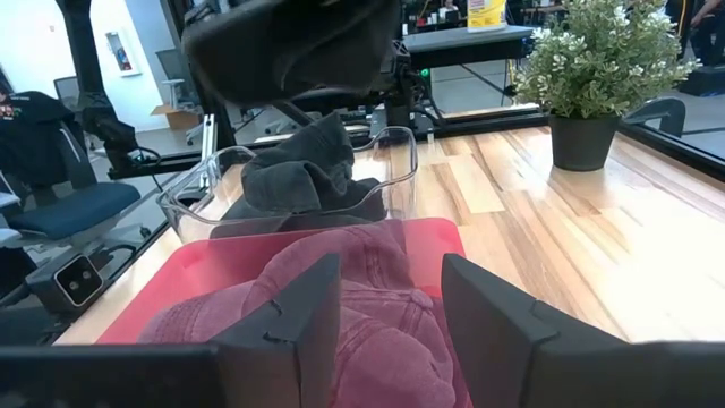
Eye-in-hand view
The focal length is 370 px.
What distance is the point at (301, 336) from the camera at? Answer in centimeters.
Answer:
6.0 cm.
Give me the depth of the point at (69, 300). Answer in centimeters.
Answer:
36.8 cm.
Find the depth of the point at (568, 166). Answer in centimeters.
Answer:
51.2 cm.
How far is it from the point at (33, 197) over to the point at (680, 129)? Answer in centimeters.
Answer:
266.3 cm.
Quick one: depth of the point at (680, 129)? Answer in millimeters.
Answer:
582 mm.
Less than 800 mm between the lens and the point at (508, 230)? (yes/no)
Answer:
Yes.
